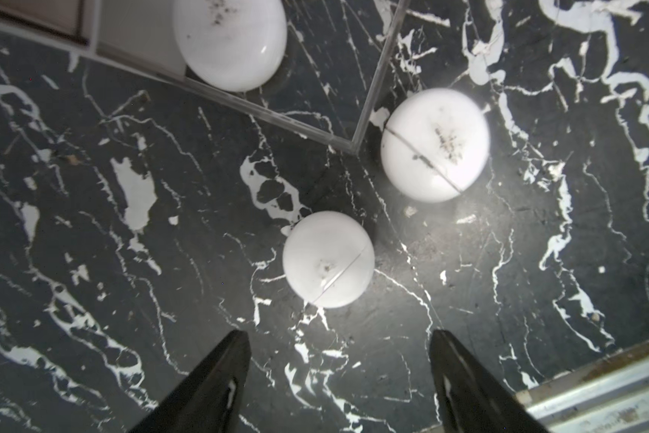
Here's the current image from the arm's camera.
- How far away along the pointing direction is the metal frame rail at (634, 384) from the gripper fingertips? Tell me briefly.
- Close to 2.9 cm.
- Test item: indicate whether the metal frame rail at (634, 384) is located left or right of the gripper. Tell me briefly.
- I'd say right.
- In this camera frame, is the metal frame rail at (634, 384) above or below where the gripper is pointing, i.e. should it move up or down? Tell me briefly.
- The gripper should go down.
